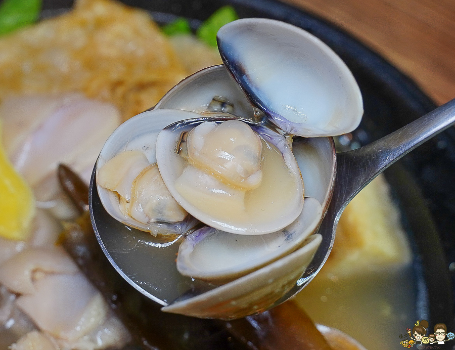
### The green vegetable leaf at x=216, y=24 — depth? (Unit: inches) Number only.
8.4

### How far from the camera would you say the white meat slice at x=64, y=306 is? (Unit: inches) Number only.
6.6

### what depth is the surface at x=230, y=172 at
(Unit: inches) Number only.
5.0

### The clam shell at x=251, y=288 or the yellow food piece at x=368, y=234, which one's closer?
clam shell

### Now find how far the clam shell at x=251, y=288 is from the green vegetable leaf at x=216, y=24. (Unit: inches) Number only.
5.1

